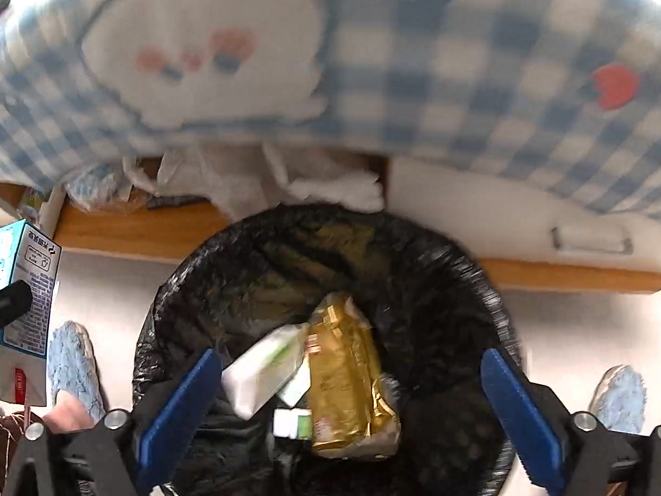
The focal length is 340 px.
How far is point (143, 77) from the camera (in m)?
0.099
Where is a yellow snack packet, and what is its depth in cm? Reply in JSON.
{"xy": [353, 418], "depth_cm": 27.2}
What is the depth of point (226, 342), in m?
0.301
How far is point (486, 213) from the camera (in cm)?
24.4
